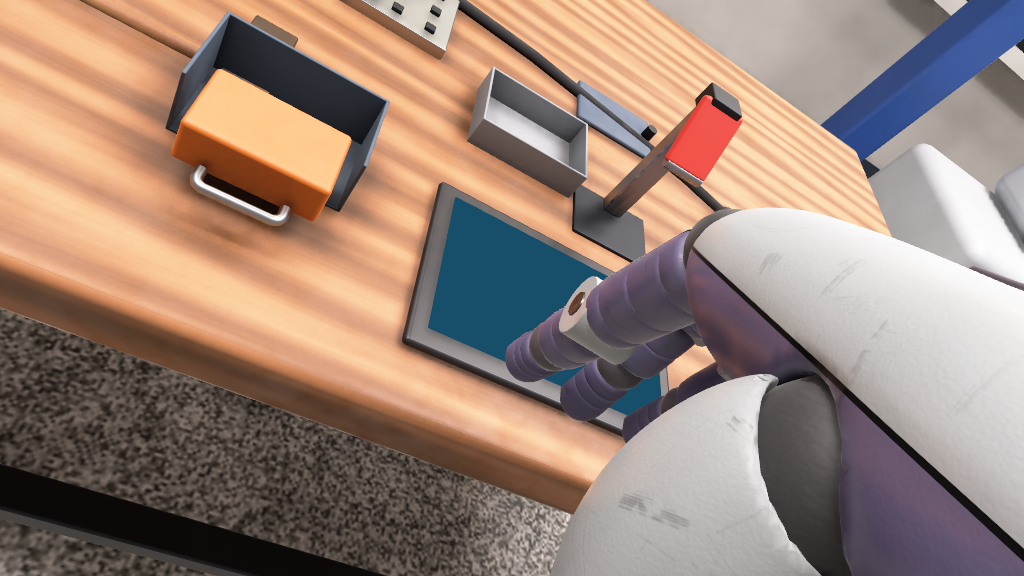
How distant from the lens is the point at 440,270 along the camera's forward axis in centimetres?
57.1

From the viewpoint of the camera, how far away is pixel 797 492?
74 millimetres

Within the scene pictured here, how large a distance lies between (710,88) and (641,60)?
17.96 inches

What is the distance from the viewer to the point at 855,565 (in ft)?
0.219

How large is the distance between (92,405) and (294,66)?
0.829 m

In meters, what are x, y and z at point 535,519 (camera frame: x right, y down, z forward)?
(0.050, 0.491, 1.457)

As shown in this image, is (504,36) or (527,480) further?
(504,36)

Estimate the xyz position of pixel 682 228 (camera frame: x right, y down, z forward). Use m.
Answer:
(0.214, -0.075, 0.862)

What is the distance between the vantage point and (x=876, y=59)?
3348 mm

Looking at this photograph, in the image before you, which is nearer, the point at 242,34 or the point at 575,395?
the point at 575,395

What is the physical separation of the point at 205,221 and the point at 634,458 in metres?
0.469

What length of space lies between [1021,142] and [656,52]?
350.2 cm

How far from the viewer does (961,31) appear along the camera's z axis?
2569mm

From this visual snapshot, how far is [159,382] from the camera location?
1.188m

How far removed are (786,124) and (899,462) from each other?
1370 mm

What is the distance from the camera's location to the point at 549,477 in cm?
54.3

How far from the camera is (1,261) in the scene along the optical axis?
15.87 inches

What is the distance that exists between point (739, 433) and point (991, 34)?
3.140m

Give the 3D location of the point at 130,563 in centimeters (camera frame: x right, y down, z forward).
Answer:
(-56.7, 40.9, 102.2)

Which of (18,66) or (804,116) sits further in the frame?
(804,116)

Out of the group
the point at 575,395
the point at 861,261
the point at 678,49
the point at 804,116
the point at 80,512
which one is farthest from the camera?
the point at 804,116

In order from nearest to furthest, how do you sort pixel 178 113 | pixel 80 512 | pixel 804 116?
pixel 178 113 < pixel 80 512 < pixel 804 116

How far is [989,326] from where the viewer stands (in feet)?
0.220
